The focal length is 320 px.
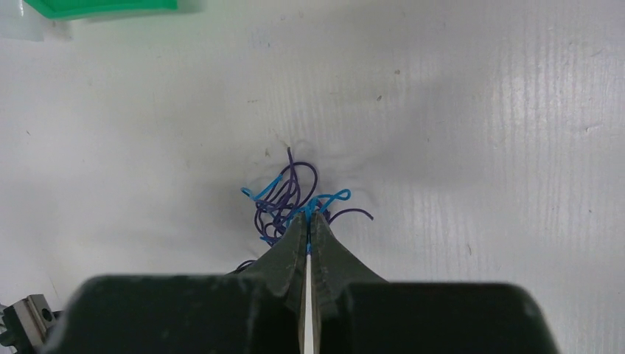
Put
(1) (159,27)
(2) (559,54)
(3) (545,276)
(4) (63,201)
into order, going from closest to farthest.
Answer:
(2) (559,54) < (3) (545,276) < (1) (159,27) < (4) (63,201)

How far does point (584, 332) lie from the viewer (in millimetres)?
172

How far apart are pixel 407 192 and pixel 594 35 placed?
0.358 ft

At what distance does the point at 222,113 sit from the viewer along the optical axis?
0.751 ft

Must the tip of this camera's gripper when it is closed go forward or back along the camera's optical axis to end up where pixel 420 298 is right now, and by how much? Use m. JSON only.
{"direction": "back", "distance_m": 0.119}

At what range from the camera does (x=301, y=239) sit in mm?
104

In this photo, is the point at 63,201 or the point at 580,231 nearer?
the point at 580,231

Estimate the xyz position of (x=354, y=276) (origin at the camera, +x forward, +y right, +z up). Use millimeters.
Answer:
(76, 11, -24)

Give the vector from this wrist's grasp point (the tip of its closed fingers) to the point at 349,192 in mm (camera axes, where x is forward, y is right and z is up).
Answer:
(56, 28, 7)

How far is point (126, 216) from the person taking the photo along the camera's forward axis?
314 millimetres

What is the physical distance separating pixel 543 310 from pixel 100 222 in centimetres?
39.0

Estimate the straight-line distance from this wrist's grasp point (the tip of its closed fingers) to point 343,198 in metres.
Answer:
0.064

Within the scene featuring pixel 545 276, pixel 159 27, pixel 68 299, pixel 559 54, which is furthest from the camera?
pixel 68 299

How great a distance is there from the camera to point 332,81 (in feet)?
0.621

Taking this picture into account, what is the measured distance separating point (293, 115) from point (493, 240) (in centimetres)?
14.0

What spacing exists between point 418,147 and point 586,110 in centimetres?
7.6

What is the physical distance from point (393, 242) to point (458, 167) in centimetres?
6.2

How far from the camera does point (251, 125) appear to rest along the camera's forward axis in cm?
22.2

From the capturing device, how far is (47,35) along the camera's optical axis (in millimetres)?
280

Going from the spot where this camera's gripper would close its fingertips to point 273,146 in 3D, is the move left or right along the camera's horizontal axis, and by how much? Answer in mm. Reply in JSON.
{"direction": "left", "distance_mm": 23}

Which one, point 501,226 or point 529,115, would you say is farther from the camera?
point 501,226

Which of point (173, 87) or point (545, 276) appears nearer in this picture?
point (545, 276)

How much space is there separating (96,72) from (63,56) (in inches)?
1.64

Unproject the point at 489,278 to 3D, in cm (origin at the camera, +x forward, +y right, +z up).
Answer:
(18.4, 10.7, -6.1)

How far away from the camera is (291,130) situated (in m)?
0.210

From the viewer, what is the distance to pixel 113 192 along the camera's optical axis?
31.1 cm

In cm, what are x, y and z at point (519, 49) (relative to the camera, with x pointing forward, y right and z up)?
(14.7, 9.9, 5.9)
